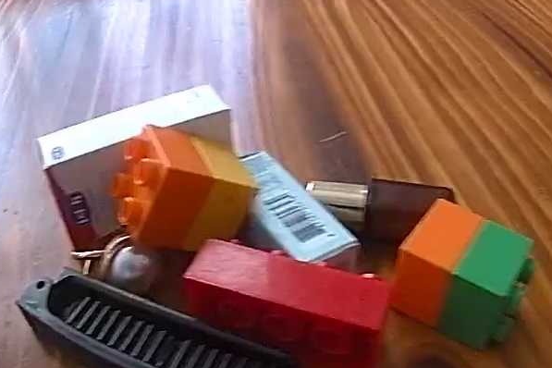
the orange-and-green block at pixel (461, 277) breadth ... 4.4 centimetres
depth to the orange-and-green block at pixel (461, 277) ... 18.2 centimetres
